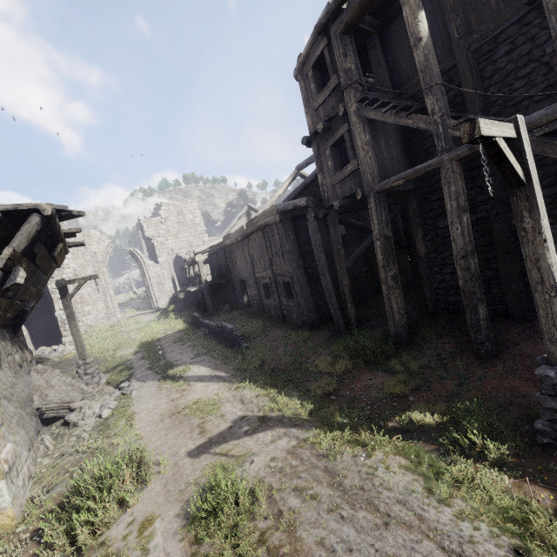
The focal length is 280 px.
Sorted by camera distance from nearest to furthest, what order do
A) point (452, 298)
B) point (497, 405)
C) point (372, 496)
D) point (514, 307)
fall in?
point (372, 496), point (497, 405), point (514, 307), point (452, 298)

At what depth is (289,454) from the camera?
5230 mm

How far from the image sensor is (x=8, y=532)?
5191 millimetres

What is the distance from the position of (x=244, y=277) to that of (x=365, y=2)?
1422 cm

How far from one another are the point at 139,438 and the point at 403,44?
1407 cm

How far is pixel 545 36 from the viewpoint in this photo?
21.1 feet

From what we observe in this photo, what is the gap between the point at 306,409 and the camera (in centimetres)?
640

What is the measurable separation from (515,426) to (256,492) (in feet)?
14.8

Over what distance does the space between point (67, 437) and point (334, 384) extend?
317 inches

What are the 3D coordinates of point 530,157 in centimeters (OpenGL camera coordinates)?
(345, 165, -381)

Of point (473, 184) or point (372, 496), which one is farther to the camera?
point (473, 184)

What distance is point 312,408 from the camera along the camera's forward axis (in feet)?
21.2

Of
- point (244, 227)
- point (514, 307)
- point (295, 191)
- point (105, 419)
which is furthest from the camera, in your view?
point (244, 227)

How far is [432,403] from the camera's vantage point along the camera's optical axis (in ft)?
19.2

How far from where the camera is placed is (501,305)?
841cm

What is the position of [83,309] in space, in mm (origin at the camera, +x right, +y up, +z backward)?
(-18039, -2865, -25828)

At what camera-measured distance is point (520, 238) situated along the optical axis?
400 cm

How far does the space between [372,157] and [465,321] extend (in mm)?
5935

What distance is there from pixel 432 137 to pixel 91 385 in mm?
15761

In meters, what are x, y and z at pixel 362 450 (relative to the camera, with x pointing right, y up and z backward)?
(1.49, -3.05, -4.94)

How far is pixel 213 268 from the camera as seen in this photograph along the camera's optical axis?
83.5 feet

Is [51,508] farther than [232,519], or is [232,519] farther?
[51,508]

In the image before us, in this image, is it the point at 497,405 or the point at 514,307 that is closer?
the point at 497,405
